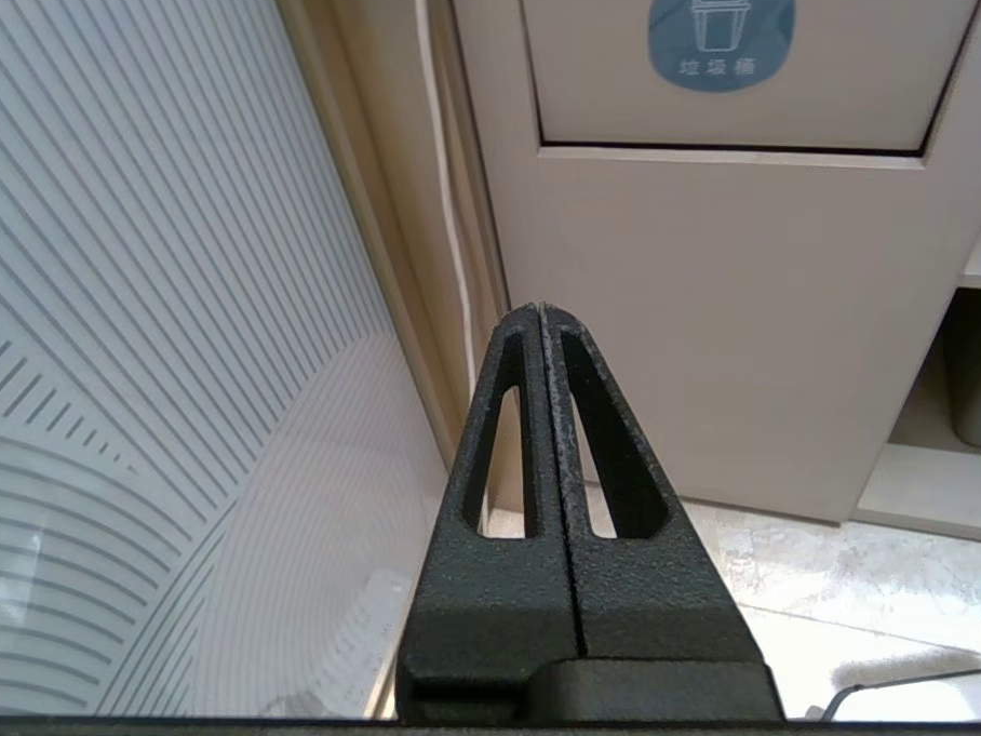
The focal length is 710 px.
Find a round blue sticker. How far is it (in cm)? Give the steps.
Pixel: (723, 4)
Opposite edges: (648, 27), (793, 27)
Apparent span = 793 - 648 = 145 px
Physical span ≈ 9.9 cm
Depth = focal length · physical span / apparent span = 710 · 9.9 / 145 = 48.5 cm
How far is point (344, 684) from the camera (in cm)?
70.0
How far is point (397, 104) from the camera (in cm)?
55.3
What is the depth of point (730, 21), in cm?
49.7
